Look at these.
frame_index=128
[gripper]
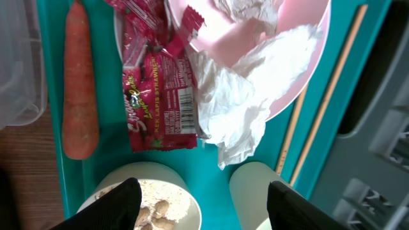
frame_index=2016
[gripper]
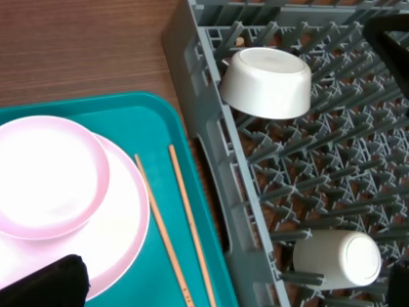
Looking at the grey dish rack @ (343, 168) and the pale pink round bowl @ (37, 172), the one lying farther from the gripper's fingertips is the grey dish rack.
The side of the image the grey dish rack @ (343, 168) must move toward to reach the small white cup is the left.
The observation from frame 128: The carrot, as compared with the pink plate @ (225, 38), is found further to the left in the image.
